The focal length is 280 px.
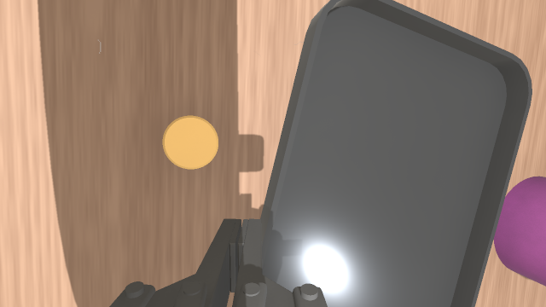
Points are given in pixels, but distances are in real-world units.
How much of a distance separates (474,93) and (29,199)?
371mm

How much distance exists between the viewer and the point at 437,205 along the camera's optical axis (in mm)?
264

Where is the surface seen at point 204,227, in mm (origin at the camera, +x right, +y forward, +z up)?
(-53, 214, -57)

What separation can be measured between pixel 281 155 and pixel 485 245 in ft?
0.72

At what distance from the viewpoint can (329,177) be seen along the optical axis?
233mm

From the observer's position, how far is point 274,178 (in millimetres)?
213

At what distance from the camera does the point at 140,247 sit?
204 millimetres

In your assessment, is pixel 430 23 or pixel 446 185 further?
pixel 446 185

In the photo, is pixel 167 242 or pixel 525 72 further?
pixel 525 72

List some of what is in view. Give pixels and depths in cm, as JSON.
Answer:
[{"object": "cylinder", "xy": [190, 142], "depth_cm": 18.0}, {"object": "tray", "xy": [392, 159], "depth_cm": 24.7}]

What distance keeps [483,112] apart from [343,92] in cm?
15.0

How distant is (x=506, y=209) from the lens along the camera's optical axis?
0.925 ft

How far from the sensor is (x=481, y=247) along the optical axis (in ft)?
0.87

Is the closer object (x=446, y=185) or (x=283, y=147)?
(x=283, y=147)

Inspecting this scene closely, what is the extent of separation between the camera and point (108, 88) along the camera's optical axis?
0.19 meters

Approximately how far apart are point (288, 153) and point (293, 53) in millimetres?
80

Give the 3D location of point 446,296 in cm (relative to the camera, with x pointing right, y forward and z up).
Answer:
(17.4, 27.8, -14.3)

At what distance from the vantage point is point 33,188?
184 millimetres
